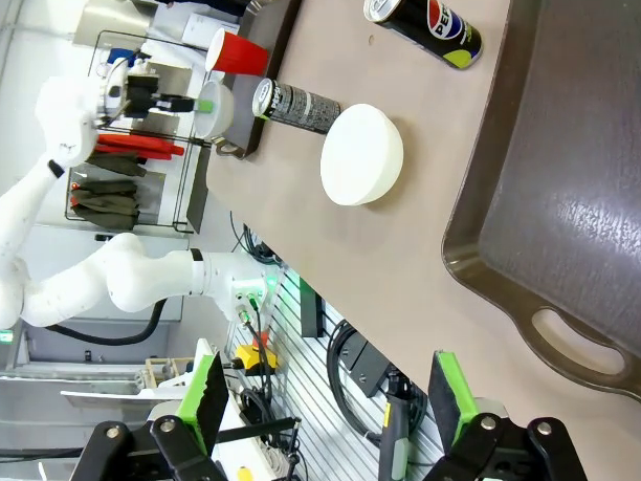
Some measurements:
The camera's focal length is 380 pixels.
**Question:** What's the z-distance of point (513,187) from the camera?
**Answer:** 29.0 cm

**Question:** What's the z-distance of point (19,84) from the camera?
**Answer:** 300.7 cm

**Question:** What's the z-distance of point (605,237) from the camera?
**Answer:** 22.0 cm

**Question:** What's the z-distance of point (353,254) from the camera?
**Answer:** 46.9 cm

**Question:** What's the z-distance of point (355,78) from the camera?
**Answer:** 49.1 cm

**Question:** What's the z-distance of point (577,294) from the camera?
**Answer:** 23.5 cm

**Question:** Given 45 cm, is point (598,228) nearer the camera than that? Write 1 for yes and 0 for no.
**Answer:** 1

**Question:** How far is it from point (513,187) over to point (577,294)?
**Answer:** 10.5 cm

